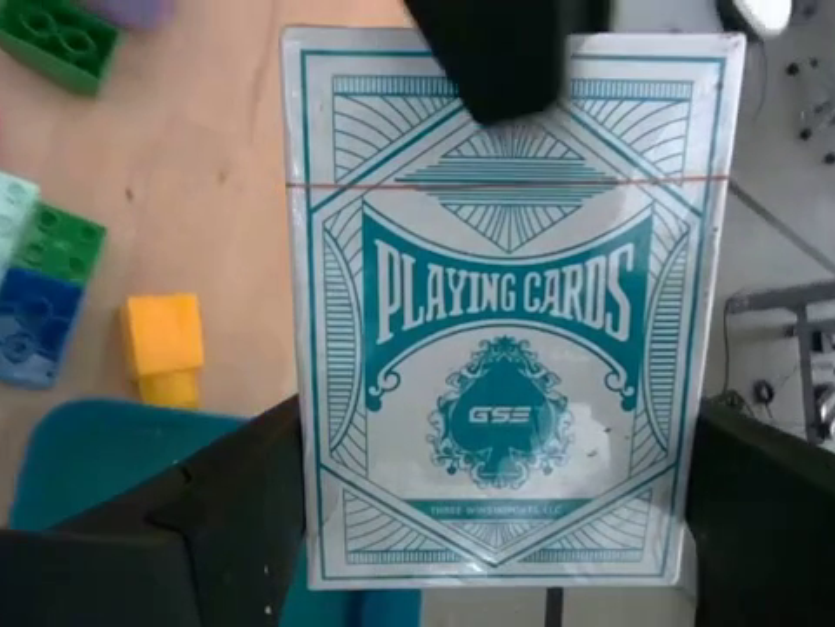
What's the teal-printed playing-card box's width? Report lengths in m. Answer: 0.064 m
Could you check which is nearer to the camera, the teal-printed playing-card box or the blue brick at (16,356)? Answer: the teal-printed playing-card box
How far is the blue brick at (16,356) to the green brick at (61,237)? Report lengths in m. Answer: 0.057 m
